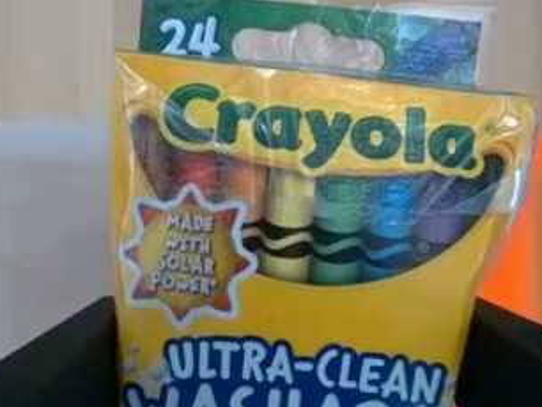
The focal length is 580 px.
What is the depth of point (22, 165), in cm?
22.3
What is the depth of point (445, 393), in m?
0.088
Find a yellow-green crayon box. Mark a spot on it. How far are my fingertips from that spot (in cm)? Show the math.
Where the fingertips would meet: at (279, 329), depth ≈ 10.9 cm
Yellow-green crayon box: at (301, 321), depth ≈ 8.7 cm
Forward = object depth - fingertip depth = 8.7 - 10.9 = -2.2 cm
Right of the fingertips ≈ 0.1 cm
Down from the fingertips ≈ -0.5 cm
Straight-line distance = √(forward² + right² + down²) = √((-2.2)² + 0.1² + (-0.5)²) = 2.3 cm
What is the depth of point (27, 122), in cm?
22.5
